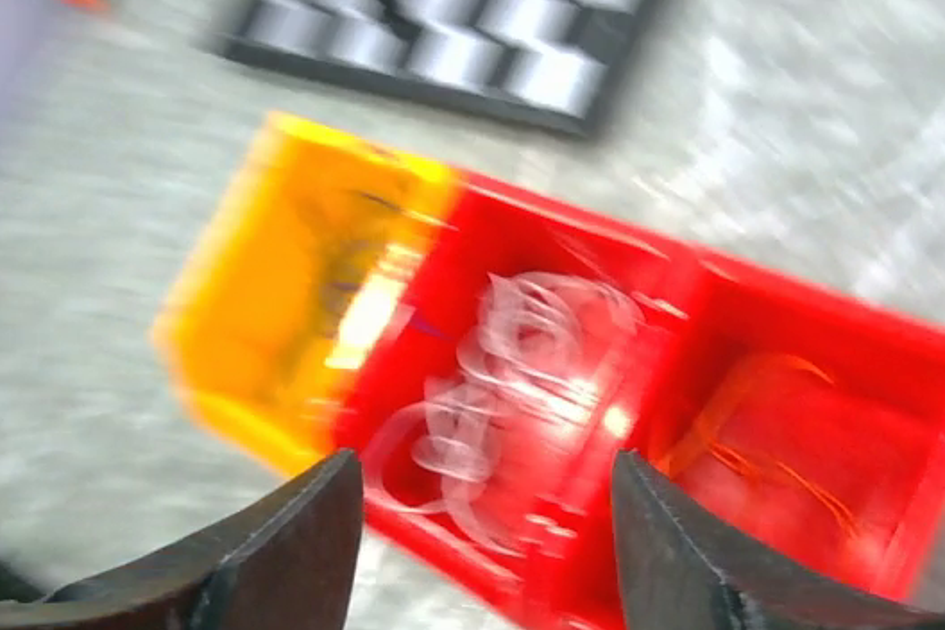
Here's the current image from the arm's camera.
the red box @ (838, 410) offset from the fingertips along pointing direction:
12 centimeters
end effector lateral offset to the red box @ (838, 410):
right 15 centimeters
end effector tip to the chessboard @ (519, 38) distance:
35 centimeters
